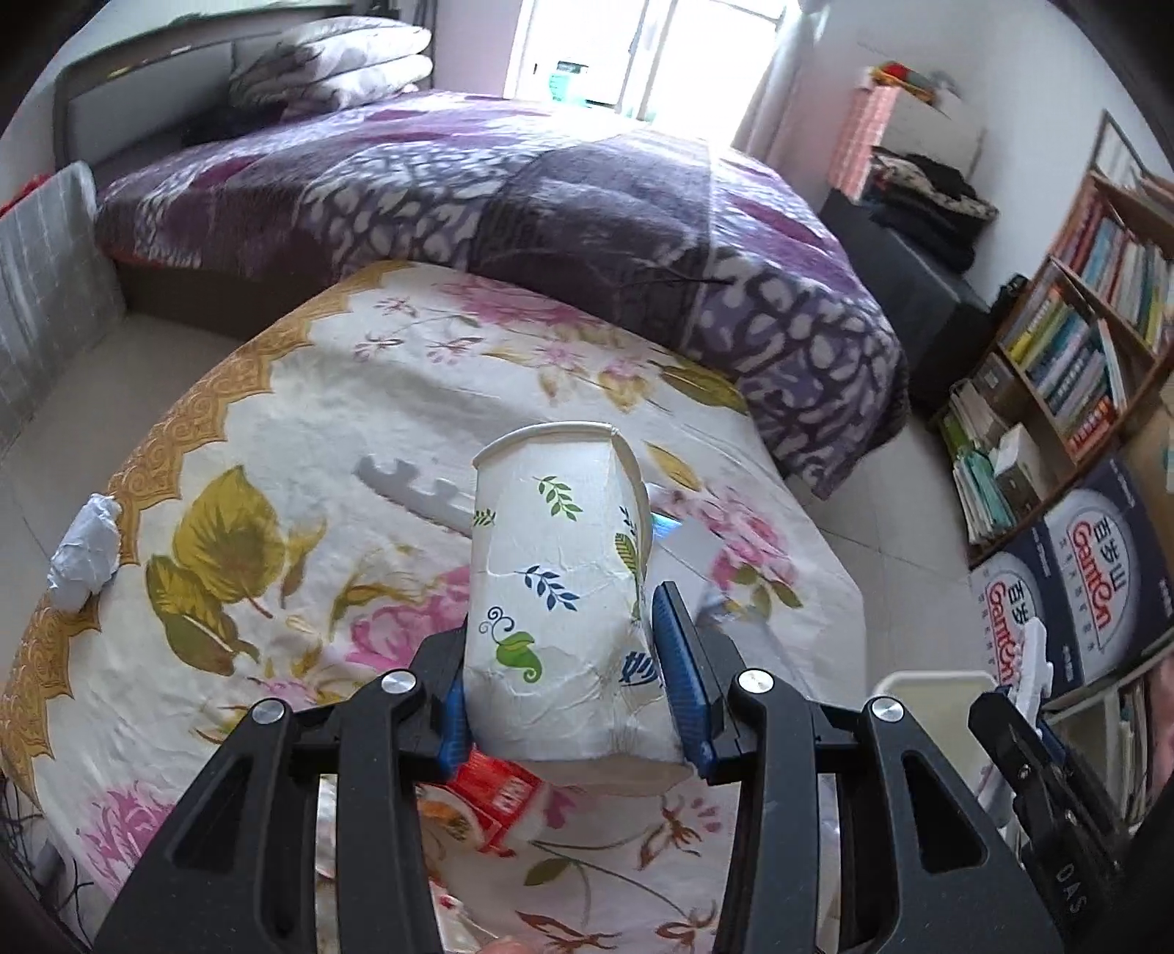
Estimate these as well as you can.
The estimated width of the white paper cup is 3.6 cm.
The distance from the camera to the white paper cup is 7.7 cm.
